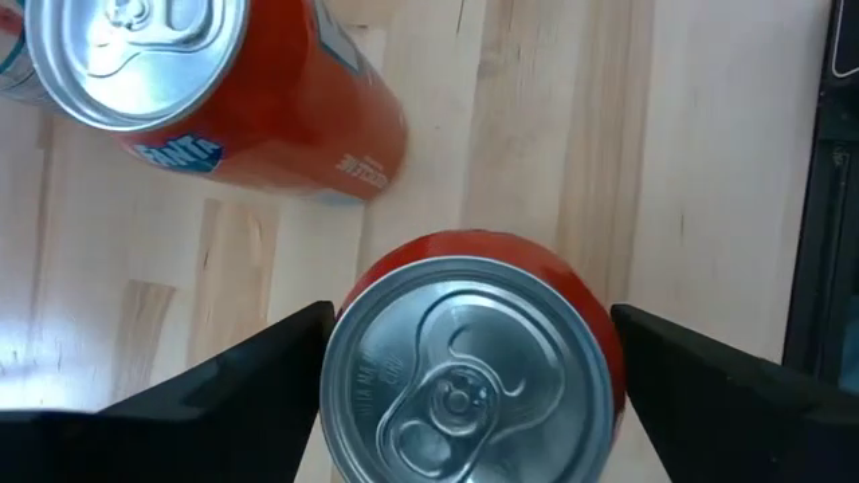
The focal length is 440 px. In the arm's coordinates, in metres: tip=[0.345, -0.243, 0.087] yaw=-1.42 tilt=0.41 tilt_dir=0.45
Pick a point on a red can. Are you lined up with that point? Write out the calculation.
Red can: at (469, 376)
Where the gripper would land: (473, 321)
Error right in the picture ≈ 0.000 m
Error up in the picture ≈ -0.006 m
Picture right, in the arm's axes = (cos(yaw), sin(yaw)) = (cos(-1.42), sin(-1.42)) = (0.150, -0.989)
Picture up, in the arm's axes = (-sin(yaw), cos(yaw)) = (0.989, 0.150)
Move = error right * picture right + error up * picture up = 0.000 * (0.150, -0.989) + (-0.006) * (0.989, 0.150) = (-0.006, -0.001) m
New position = tip + move = (0.345, -0.243) + (-0.006, -0.001) = (0.339, -0.244) m
Distance to move = sqrt((-0.006)^2 + (-0.001)^2) = 0.006 m
Lined up (within 0.02 m)? 0.006 < 0.02, so yes
